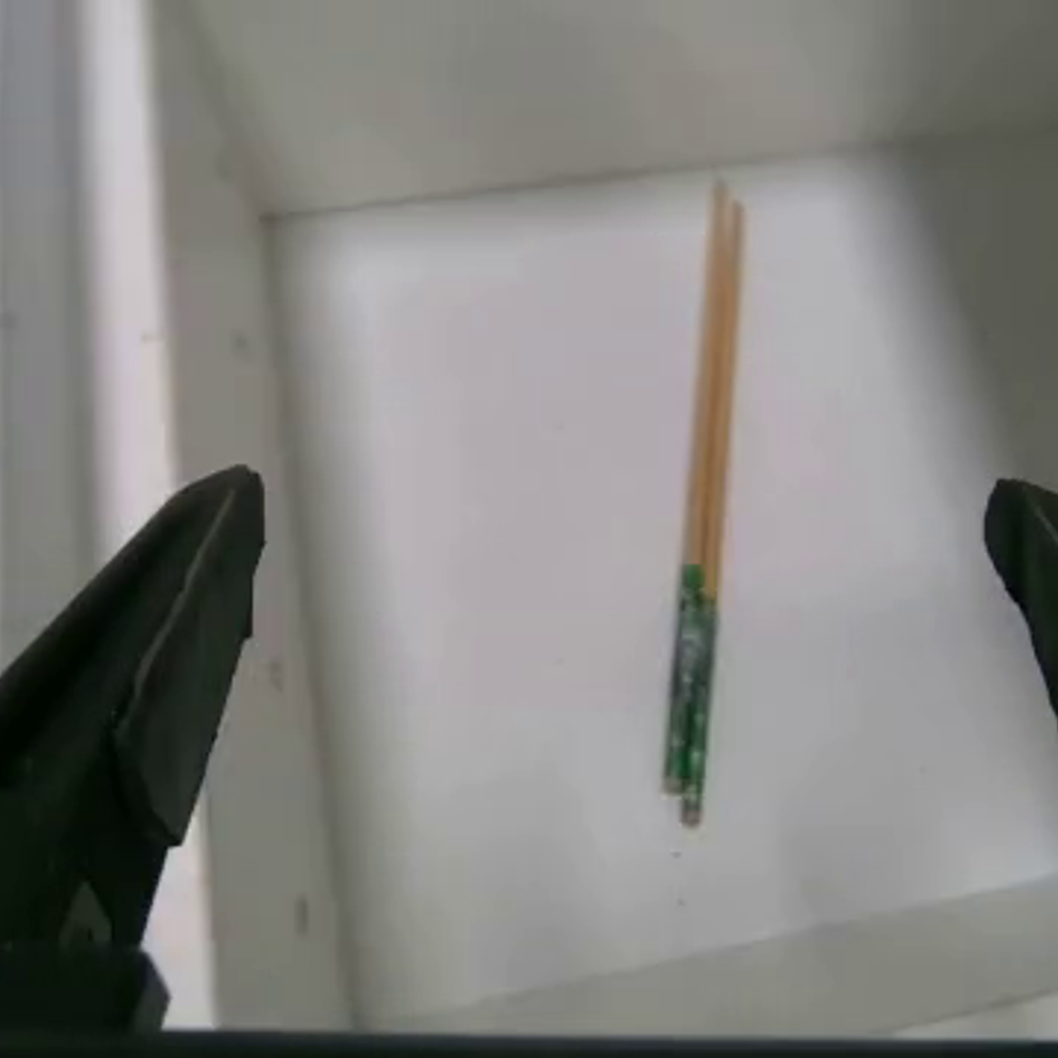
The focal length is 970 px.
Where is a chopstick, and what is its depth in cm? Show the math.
Position in the image: (697, 592)
Opposite edges: (681, 815), (728, 193)
Size in pixels = √((728 − 681)² + (815 − 193)²) = 624 px
True size ≈ 25.2 cm
Distance = focal length × true size / size in pixels = 970 × 25.2 / 624 = 39.2 cm
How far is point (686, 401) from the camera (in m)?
0.39
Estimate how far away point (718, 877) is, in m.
0.33
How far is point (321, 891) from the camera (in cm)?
28.8
